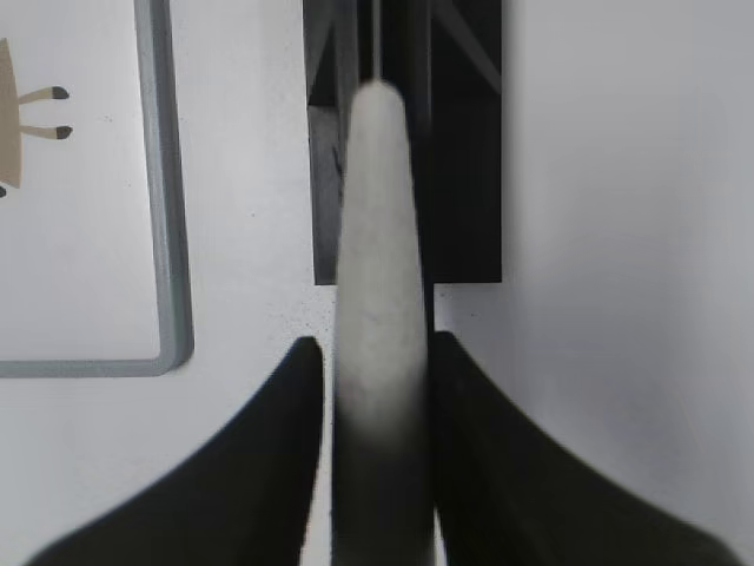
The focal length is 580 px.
Operator: Determine the vertical component, in the gripper camera image, of the knife handle's offset from the gripper's pointing line.
a: up by 0.027 m b: down by 0.027 m
Robot: a
Operator: how much left or right till im lined up with the knife handle
Robot: right by 0.001 m
